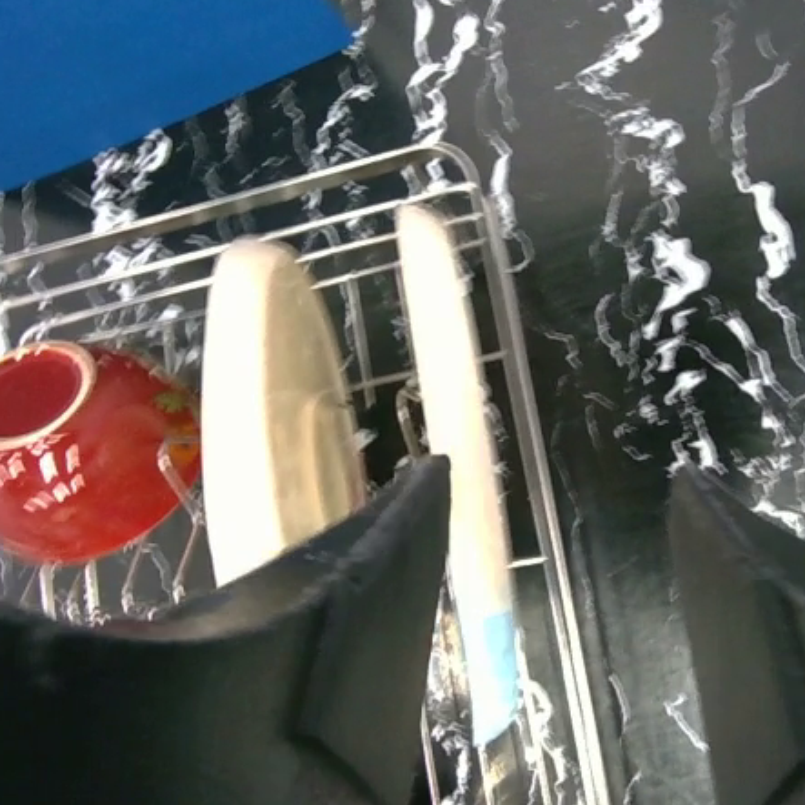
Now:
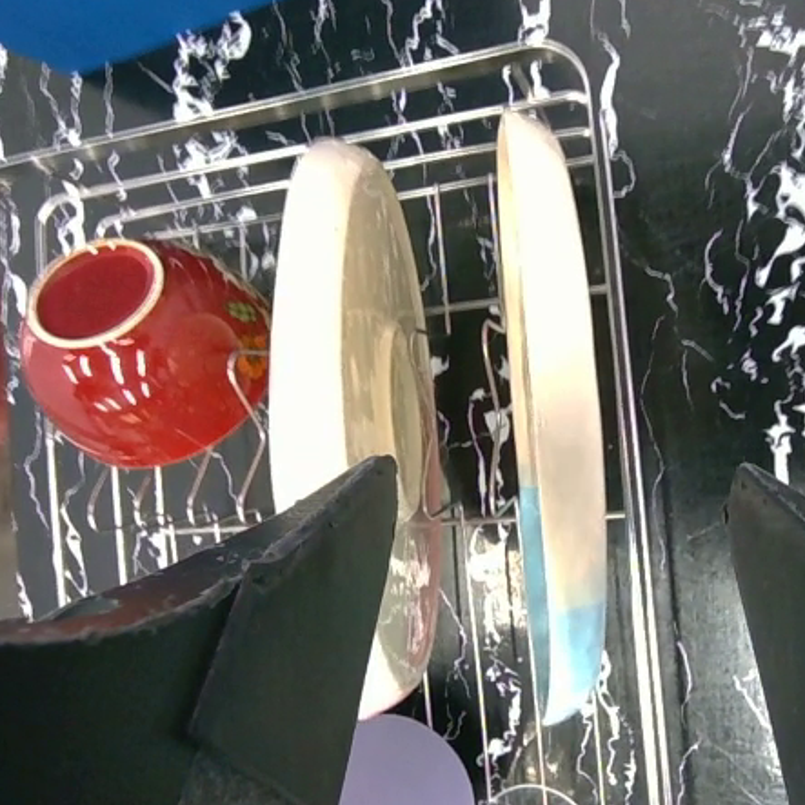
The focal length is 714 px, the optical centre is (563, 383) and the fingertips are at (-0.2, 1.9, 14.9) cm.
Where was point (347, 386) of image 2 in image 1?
[276, 463]
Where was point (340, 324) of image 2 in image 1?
[266, 406]
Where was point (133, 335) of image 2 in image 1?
[64, 431]
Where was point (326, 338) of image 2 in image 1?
[253, 420]
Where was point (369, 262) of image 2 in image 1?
[290, 347]
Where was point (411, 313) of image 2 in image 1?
[332, 391]
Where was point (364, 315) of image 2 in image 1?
[288, 396]
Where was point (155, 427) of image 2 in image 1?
[87, 520]
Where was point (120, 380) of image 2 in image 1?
[50, 477]
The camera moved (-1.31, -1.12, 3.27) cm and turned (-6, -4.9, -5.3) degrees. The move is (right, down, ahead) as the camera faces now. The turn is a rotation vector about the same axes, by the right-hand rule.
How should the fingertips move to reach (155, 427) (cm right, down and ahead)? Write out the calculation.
Match in image 1: (87, 520)
Lens distortion: small
Without the rotation = (87, 520) rotated by (6, 4.9, 5.3) degrees = (169, 400)
Disparity in y = 400 - 427 = -27 px
Pixels from centre = 400 - 383 = 17 px
Depth = (focal length * move down - pixels from centre * move ahead) / disparity = (714 * (-1.12) - 17 * 3.27) / (-27) = (-799.68 - 55.59) / (-27) = -855.27 / (-27) = 31.7 cm
Right of the camera: about -18.3 cm
Down from the camera: about 2.0 cm
From the fingertips = (right, down, depth) - fingertips = (-18.3, 2.0, 31.7) - (-0.2, 1.9, 14.9) = (-18.1, 0.1, 16.8) cm
Would closing now pinch that exact spot? no
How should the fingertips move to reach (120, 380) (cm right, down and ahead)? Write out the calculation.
Match in image 1: (50, 477)
Lens distortion: small
Without the rotation = (50, 477) rotated by (6, 4.9, 5.3) degrees = (137, 357)
Disparity in y = 357 - 380 = -23 px
Pixels from centre = 357 - 383 = -26 px
Depth = (focal length * move down - pixels from centre * move ahead) / disparity = (714 * (-1.12) - (-26) * 3.27) / (-23) = (-799.68 - (-85.02)) / (-23) = -714.66 / (-23) = 31.1 cm
Right of the camera: about -19.5 cm
Down from the camera: about -0.1 cm
From the fingertips = (right, down, depth) - fingertips = (-19.5, -0.1, 31.1) - (-0.2, 1.9, 14.9) = (-19.3, -2.0, 16.2) cm
Would closing now pinch that exact spot? no
